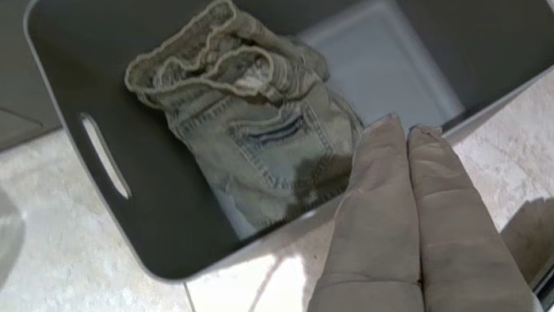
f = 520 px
If I'm looking through this camera, how far away is the point at 54,284? (in cm) Just the number. 68.3
How far off is the point at 55,198 from the point at 231,140? (in cm) Just the number. 26.4
Between the point at 135,217 and the point at 28,264, how far is it? (in cm) Just the number. 36.3
camera to the point at 135,217 distance pls
(in cm) Just the number. 40.5
